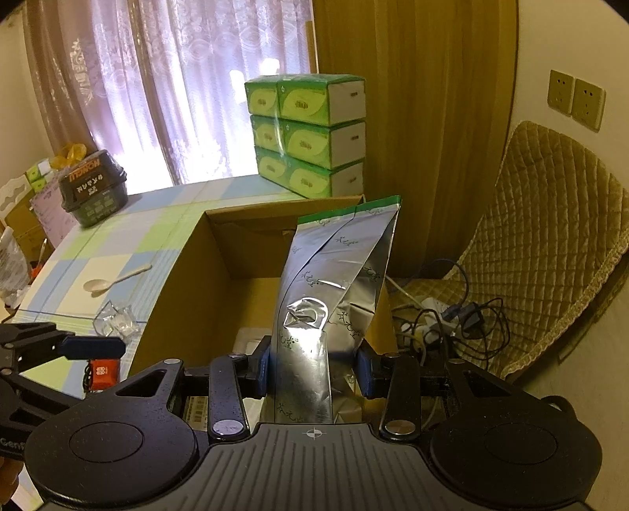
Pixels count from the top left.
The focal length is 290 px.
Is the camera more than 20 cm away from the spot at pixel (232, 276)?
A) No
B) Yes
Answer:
B
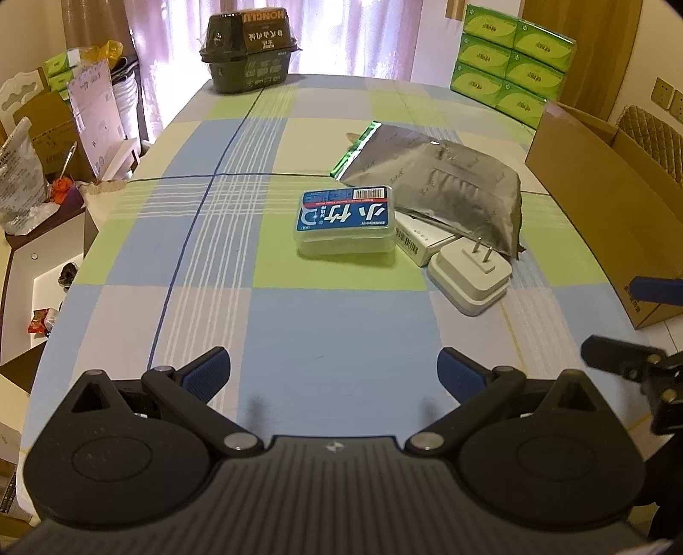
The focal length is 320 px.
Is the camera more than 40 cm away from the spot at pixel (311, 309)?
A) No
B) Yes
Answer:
A
